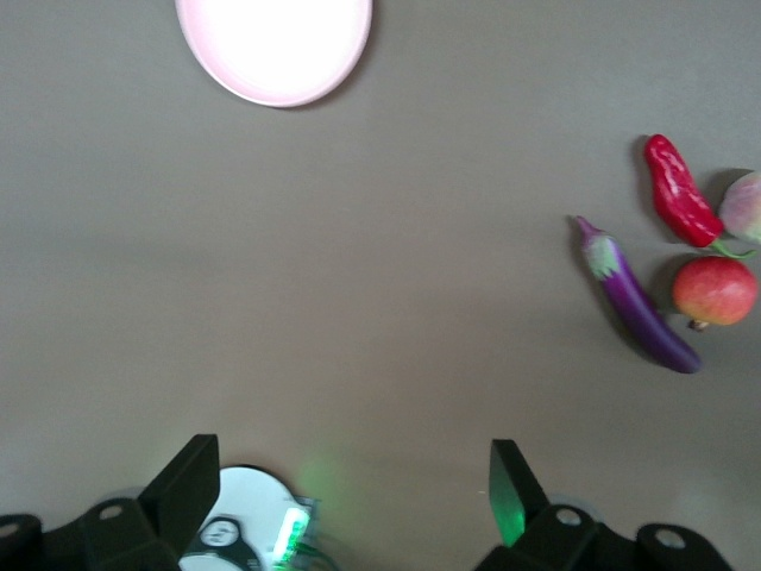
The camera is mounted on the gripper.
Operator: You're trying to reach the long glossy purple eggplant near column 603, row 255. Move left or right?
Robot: My answer: right.
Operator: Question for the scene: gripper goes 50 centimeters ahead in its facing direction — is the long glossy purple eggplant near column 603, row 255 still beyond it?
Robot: No.
